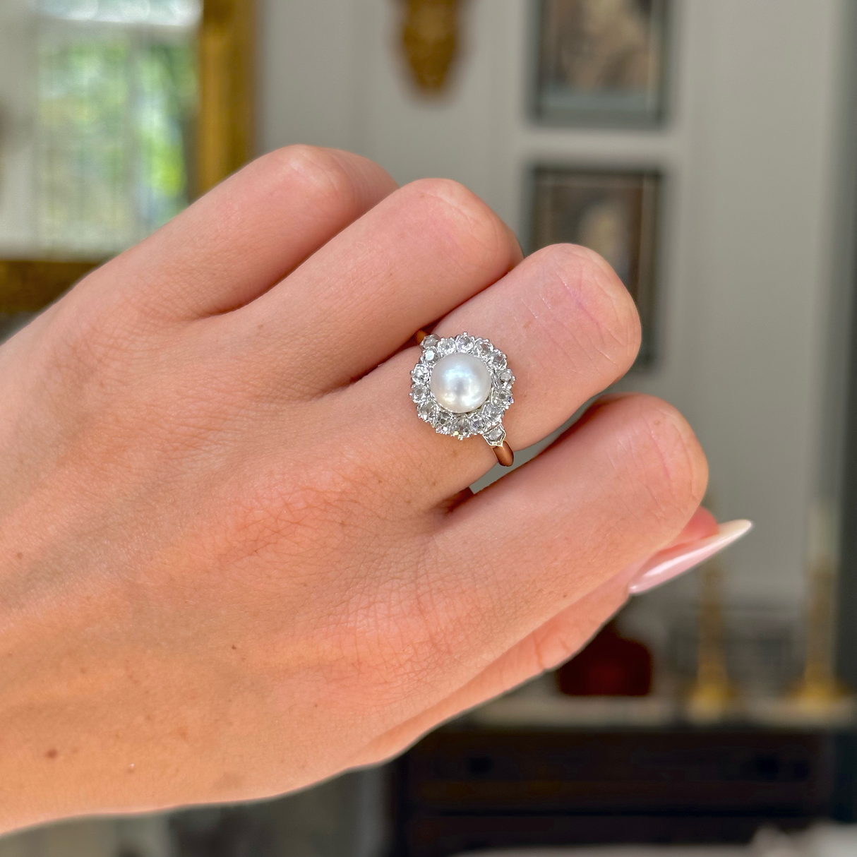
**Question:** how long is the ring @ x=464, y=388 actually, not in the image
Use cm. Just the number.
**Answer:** 2

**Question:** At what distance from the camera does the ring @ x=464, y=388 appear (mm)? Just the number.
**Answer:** 154

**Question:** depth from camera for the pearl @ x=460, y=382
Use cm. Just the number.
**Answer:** 15

